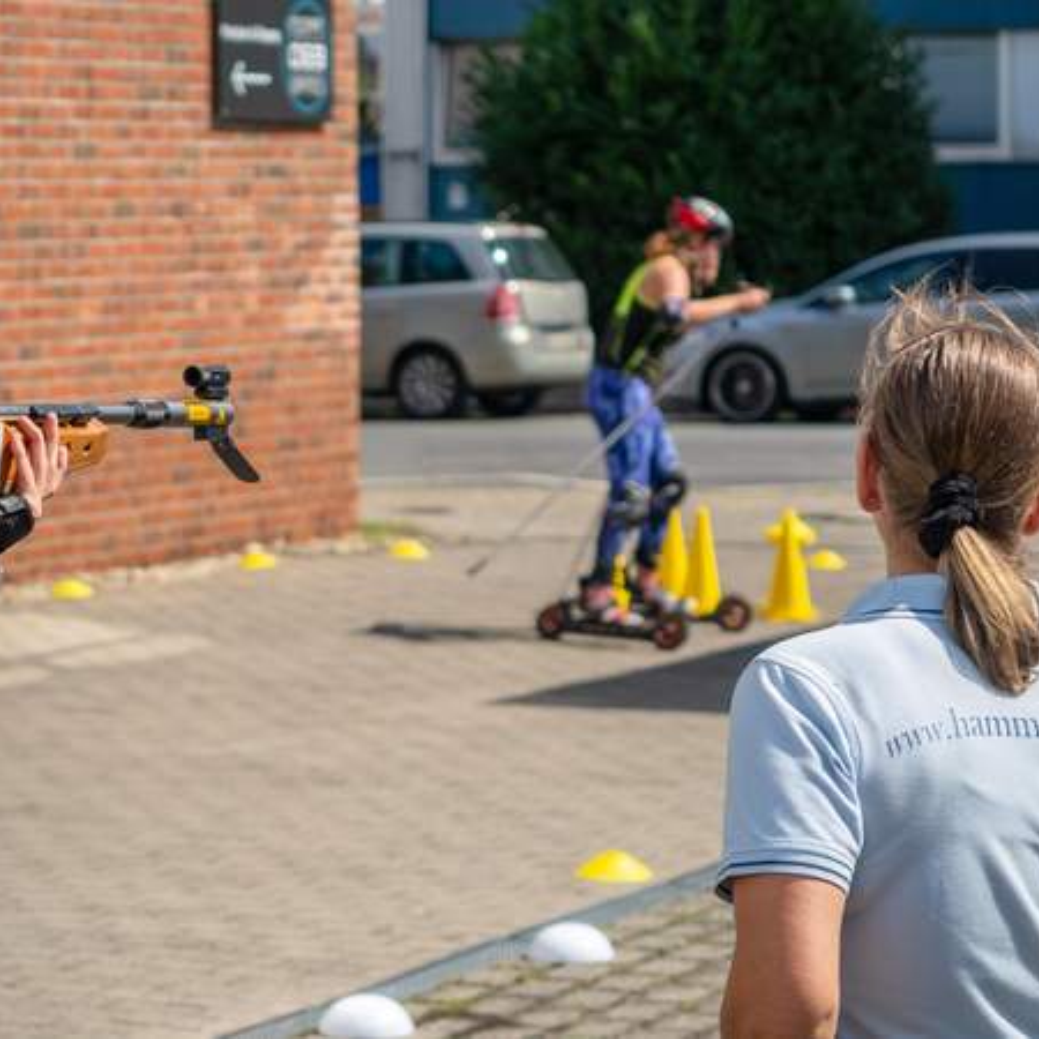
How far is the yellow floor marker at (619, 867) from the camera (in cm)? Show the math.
Opposite edges: (575, 872), (653, 872)
Physical span across the view: about 21.3 cm
Apparent span = 653 - 575 = 78 px
Focal length: about 3150 px
Depth = focal length * physical span / apparent span = 3150 * 21.3 / 78 = 860.2 cm
